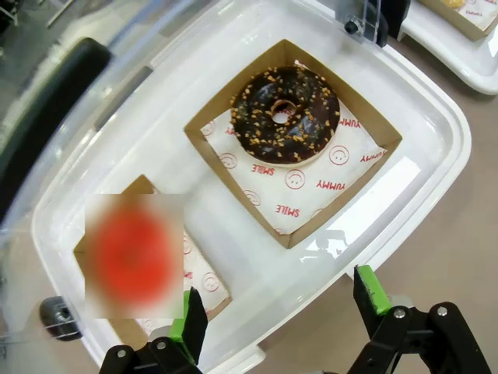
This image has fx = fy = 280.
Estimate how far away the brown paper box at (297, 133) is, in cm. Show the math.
True size: about 14.1 cm
Edge pixels: (233, 194), (348, 85)
Apparent size = sqrt((348 - 233)^2 + (194 - 85)^2) = 158 px
Distance from the camera = focal length * true size / apparent size = 280 * 14.1 / 158 = 25.0 cm
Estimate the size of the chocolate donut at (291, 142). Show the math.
True size: about 9.2 cm
Edge pixels: (240, 143), (331, 88)
Apparent size = sqrt((331 - 240)^2 + (143 - 88)^2) = 106 px
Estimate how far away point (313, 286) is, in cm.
22.1
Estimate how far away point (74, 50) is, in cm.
6.9
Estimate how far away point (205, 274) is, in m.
0.244
